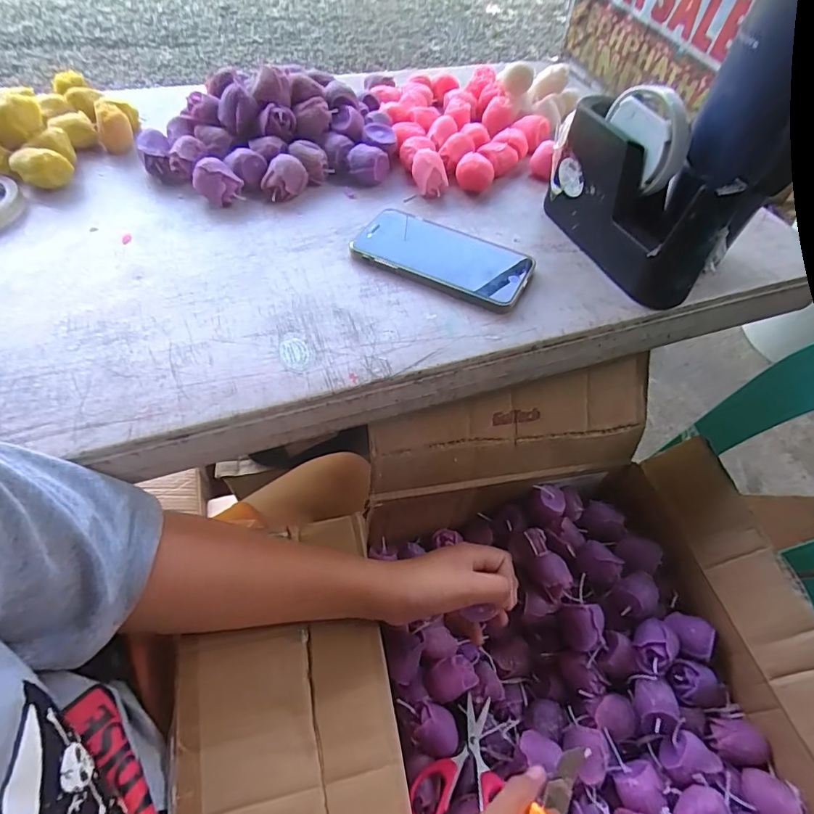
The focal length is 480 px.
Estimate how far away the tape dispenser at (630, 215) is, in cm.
42.2
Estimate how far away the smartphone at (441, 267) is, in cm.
43.8
